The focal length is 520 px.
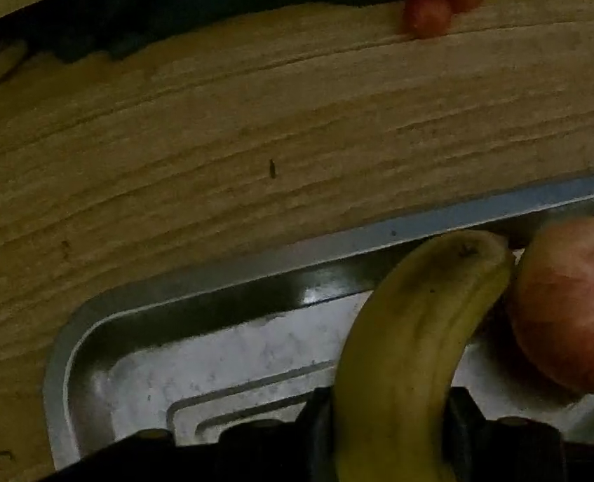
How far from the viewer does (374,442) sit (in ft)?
0.43

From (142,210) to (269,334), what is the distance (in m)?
0.08

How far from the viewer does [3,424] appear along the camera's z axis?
6.78 inches

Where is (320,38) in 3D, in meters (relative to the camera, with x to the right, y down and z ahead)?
(0.010, -0.111, 0.269)

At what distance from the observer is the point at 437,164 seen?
235mm

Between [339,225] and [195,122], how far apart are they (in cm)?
8.8

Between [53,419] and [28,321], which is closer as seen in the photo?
[53,419]

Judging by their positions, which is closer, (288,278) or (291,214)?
(288,278)

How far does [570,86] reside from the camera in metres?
0.26

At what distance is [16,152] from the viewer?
23.6 centimetres

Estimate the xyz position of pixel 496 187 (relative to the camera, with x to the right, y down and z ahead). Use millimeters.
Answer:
(92, -26, 229)

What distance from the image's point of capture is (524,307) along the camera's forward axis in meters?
0.16

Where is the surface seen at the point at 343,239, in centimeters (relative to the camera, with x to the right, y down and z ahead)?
(1.7, -0.1, 19.2)

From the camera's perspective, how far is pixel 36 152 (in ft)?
0.77

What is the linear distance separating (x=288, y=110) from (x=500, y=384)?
0.16m

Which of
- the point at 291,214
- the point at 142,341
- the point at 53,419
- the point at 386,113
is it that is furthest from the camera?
the point at 386,113

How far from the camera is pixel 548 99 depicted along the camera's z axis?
0.848 ft

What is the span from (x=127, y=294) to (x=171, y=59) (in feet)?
0.45

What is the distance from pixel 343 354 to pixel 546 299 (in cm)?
6.7

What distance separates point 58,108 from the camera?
24.7cm

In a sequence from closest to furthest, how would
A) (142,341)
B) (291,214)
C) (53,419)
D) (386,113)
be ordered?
(53,419)
(142,341)
(291,214)
(386,113)

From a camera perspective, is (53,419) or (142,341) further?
(142,341)

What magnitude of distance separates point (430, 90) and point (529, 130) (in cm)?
5.6
